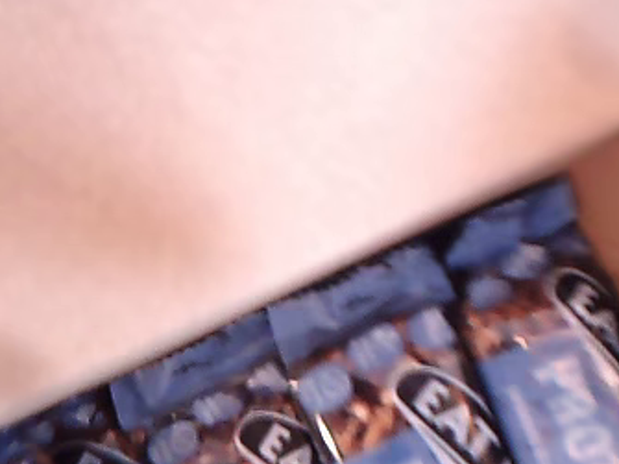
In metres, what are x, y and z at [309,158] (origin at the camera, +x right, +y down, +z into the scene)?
(0.000, -0.012, 0.143)

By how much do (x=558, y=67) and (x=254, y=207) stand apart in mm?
60

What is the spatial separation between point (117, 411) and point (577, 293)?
0.12 metres

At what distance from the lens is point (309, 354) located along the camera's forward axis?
203 millimetres

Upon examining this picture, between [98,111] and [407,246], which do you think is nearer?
[98,111]

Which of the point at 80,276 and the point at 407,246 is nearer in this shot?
the point at 80,276

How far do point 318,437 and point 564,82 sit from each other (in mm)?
101

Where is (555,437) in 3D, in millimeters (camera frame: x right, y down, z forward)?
(60, 50, 196)

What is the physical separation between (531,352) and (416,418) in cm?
3.3

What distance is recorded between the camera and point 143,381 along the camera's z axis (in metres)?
0.21

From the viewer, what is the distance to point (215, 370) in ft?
0.71

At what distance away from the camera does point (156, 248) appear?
0.14m

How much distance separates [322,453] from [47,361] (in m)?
0.08

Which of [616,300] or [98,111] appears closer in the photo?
[98,111]

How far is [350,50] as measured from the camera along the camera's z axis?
139 mm

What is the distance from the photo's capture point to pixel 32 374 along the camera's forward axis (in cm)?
14.2

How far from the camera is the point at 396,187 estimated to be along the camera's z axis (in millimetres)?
149

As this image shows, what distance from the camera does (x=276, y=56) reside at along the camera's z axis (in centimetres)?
13.6

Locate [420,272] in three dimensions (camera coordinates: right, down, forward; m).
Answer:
(0.027, 0.010, 0.204)

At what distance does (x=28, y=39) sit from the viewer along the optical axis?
0.13 meters

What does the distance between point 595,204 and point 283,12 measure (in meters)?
0.10
